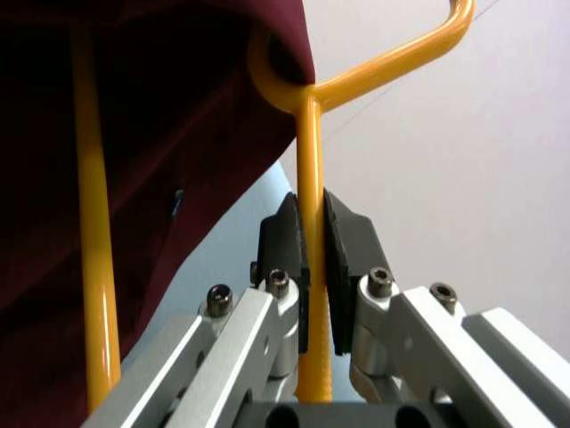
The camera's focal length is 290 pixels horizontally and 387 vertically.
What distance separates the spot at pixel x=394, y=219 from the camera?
57.6 centimeters

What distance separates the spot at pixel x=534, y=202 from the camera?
52.5 centimeters

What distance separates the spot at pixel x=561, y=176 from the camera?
52.3 centimeters

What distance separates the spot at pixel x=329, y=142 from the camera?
64.4 centimeters

